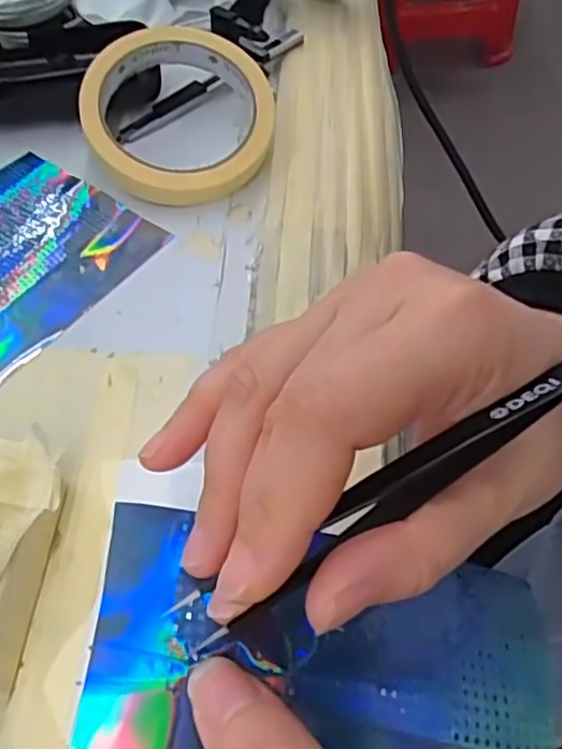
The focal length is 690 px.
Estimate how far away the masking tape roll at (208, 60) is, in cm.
35.4
